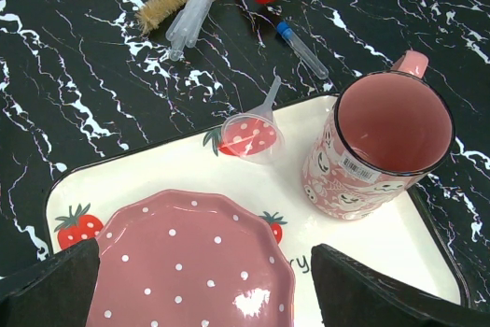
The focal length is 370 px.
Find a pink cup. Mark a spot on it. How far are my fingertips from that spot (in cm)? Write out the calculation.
Where the fingertips would meet: pixel (206, 250), depth ~ 14.9 cm
Pink cup: pixel (389, 129), depth ~ 31.1 cm
Forward = object depth - fingertip depth = 31.1 - 14.9 = 16.2 cm
Right of the fingertips ~ 15.5 cm
Down from the fingertips ~ -8.3 cm
Straight-line distance = sqrt(forward**2 + right**2 + down**2) = sqrt(16.2**2 + 15.5**2 + (-8.3)**2) = 23.9 cm
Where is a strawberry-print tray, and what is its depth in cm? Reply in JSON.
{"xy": [391, 241], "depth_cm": 34.7}
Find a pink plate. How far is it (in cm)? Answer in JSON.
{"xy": [189, 325], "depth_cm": 32.0}
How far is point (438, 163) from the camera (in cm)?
24.6
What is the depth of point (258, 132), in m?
0.371
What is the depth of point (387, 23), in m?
0.439
